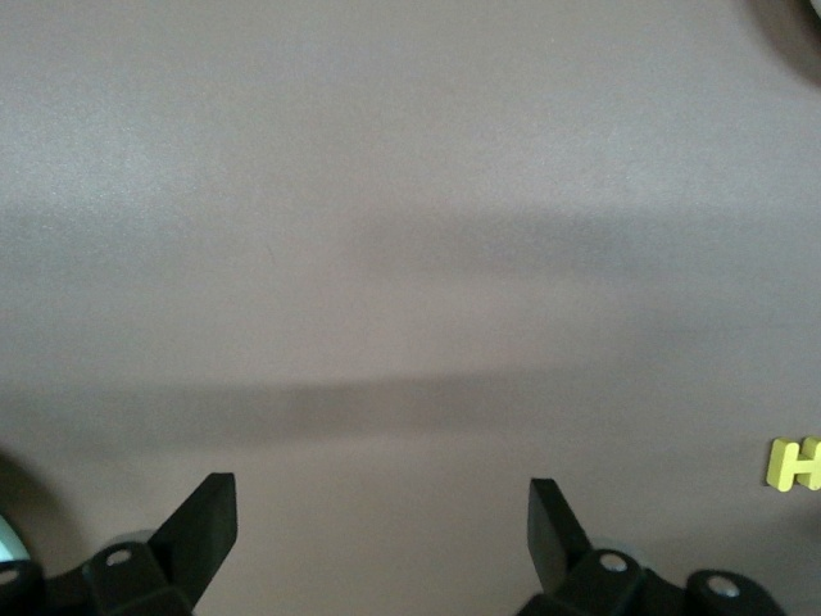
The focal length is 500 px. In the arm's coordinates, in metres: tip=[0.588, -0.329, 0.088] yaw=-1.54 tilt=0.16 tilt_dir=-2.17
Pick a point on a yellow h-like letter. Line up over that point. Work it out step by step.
Yellow h-like letter: pixel (790, 465)
Going straight down, the gripper lands at: (370, 402)
Gap right in the image: about 0.243 m
Gap up in the image: about -0.055 m
Image right, in the arm's axes = (cos(yaw), sin(yaw)) = (cos(-1.54), sin(-1.54)) = (0.031, -1.000)
Image up, in the arm's axes = (-sin(yaw), cos(yaw)) = (1.000, 0.031)
Move = gap right * image right + gap up * image up = 0.243 * (0.031, -1.000) + (-0.055) * (1.000, 0.031) = (-0.047, -0.245) m
New position = tip + move = (0.588, -0.329) + (-0.047, -0.245) = (0.541, -0.574) m
Length of the move = sqrt((-0.047)^2 + (-0.245)^2) = 0.249 m
Lined up before the move (within 0.02 m)? 0.249 >= 0.02, so no
